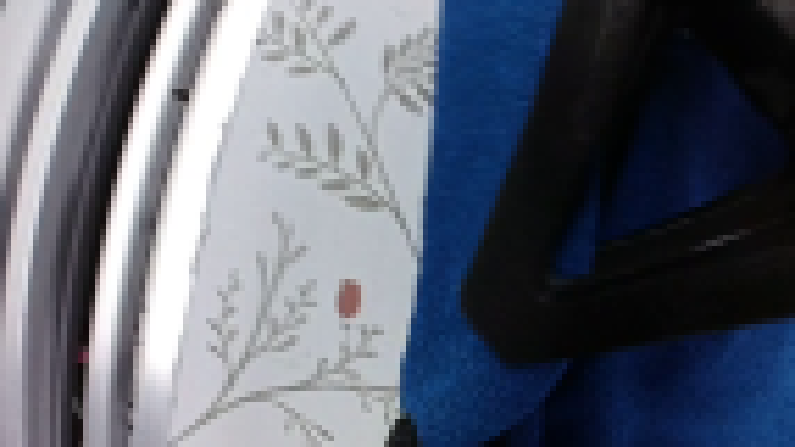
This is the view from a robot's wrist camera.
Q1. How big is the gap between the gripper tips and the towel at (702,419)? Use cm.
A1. 6.6 cm.

